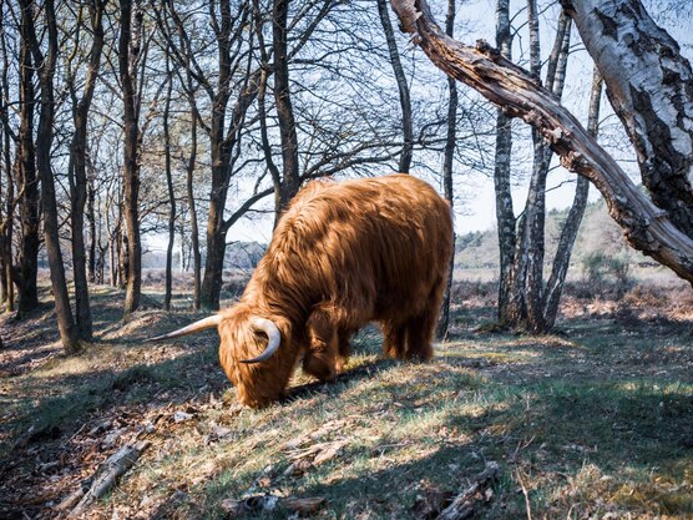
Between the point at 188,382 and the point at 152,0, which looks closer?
the point at 188,382

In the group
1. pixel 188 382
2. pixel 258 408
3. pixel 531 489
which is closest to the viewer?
pixel 531 489

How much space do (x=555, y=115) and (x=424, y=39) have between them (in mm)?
1074

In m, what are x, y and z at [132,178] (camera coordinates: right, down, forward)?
(-5.67, -2.15, 17.73)

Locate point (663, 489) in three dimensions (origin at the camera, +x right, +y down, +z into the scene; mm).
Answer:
(1722, 1245, 3606)

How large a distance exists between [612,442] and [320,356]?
11.5 ft

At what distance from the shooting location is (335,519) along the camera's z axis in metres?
4.07

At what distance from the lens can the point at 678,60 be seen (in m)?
4.34

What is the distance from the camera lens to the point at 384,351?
29.3 feet

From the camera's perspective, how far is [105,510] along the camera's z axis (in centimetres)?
575

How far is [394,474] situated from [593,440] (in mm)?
1349

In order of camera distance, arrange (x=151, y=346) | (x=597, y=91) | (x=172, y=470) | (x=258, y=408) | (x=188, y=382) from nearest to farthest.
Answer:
(x=172, y=470)
(x=258, y=408)
(x=188, y=382)
(x=151, y=346)
(x=597, y=91)

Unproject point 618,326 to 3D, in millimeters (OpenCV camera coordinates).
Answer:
(7507, 1821, 18319)

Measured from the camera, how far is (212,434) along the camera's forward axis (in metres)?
6.77

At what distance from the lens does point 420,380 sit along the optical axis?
6.79 m

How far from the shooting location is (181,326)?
1493 centimetres

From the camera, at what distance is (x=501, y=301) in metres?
15.5

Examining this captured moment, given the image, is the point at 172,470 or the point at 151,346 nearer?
the point at 172,470

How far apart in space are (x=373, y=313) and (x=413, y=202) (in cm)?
146

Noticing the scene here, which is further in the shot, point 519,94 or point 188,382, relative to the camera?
point 188,382

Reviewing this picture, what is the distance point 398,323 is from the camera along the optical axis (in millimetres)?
8487

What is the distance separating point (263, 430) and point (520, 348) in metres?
7.33

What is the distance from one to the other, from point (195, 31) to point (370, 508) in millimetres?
17354
